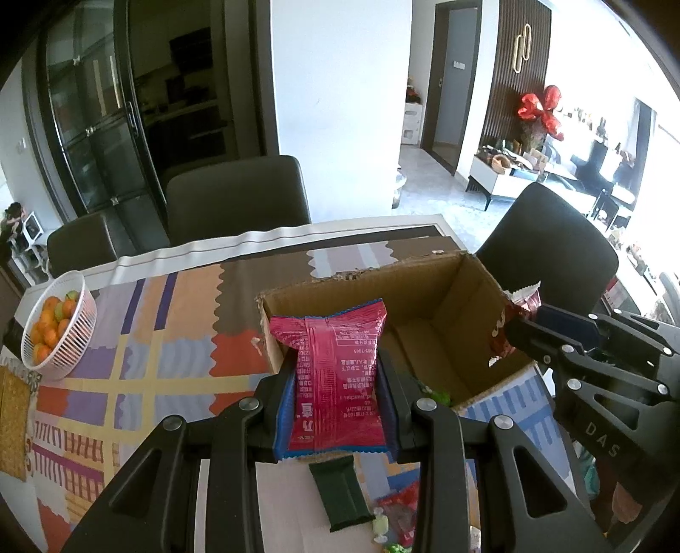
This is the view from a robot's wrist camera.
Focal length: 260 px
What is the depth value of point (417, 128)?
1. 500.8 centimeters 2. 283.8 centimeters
2. 283.8 centimeters

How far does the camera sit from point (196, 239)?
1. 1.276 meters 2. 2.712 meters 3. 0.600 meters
3. 0.600 meters

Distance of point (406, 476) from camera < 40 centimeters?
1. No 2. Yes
2. Yes

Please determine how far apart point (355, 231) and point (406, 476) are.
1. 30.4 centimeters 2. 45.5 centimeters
2. 45.5 centimeters

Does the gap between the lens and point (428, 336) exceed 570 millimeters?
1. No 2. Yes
1. No

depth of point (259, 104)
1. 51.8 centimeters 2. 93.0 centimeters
2. 93.0 centimeters

